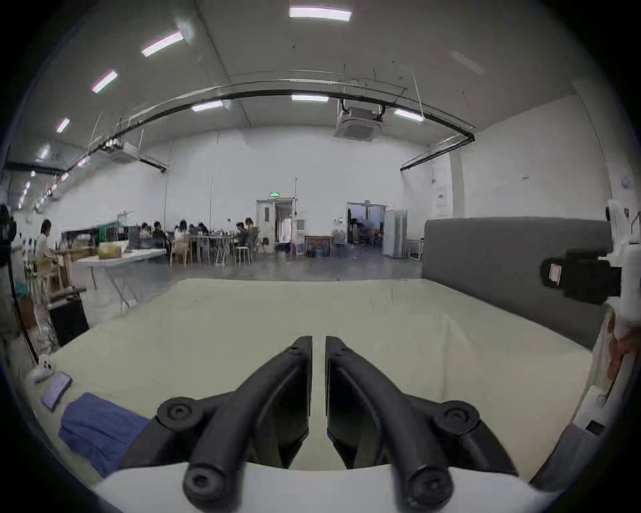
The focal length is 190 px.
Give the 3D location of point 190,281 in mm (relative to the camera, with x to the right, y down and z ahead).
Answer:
(-989, 180, 1212)

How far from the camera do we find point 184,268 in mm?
4041

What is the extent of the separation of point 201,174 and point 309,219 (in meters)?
5.015

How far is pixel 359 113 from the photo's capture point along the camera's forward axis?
322.7cm

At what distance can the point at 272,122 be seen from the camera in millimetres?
6212

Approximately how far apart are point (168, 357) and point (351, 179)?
7.863 meters

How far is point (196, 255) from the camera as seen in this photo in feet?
16.353

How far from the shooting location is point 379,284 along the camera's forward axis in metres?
1.283

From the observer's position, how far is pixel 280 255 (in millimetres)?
6842

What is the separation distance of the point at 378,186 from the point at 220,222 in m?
6.645

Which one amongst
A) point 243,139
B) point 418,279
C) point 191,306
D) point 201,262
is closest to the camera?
point 191,306

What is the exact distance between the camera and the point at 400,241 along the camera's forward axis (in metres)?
6.653

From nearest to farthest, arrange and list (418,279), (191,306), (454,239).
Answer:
(191,306), (454,239), (418,279)

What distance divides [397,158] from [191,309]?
29.430ft

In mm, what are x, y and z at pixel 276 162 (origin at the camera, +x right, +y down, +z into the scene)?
(-1746, -3757, 6783)

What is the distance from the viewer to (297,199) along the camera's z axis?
7.110 metres

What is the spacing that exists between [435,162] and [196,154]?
10.757 metres

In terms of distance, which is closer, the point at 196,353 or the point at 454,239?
the point at 196,353

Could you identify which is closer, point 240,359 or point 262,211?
point 240,359

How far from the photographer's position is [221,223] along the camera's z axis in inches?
270.30

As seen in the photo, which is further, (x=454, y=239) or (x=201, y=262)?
(x=201, y=262)

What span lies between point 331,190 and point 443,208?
4.979m

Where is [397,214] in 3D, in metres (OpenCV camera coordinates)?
(2.824, -1.568, 6.537)
